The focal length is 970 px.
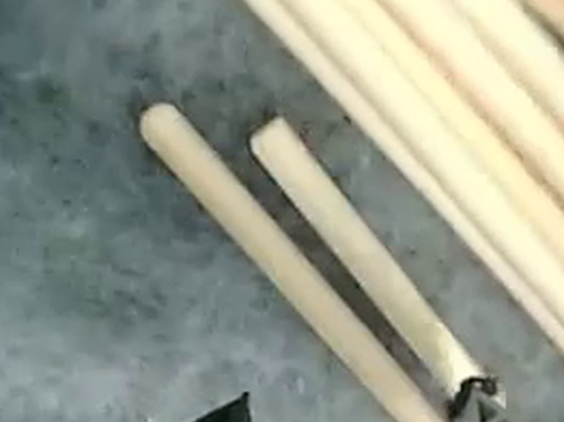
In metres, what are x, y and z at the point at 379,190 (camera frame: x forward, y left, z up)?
(0.130, -0.013, 0.003)

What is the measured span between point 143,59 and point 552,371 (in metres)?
0.071

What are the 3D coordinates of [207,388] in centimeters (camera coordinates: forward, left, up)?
(13.9, 1.1, -2.6)

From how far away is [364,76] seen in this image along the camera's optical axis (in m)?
0.122

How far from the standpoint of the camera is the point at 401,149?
0.414 ft

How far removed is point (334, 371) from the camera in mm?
138

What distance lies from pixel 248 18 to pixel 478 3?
0.092 ft

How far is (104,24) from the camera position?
0.123m

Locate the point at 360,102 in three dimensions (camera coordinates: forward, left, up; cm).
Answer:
(12.4, -1.0, 1.4)

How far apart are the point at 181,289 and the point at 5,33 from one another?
0.132 feet

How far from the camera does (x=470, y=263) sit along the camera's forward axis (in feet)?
0.436

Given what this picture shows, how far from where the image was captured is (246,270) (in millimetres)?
133

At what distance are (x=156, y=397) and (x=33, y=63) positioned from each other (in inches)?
1.96

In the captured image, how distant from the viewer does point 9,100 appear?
126mm

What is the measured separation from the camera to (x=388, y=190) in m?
0.130

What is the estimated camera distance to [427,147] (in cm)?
12.4

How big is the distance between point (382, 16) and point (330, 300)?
3.8 centimetres
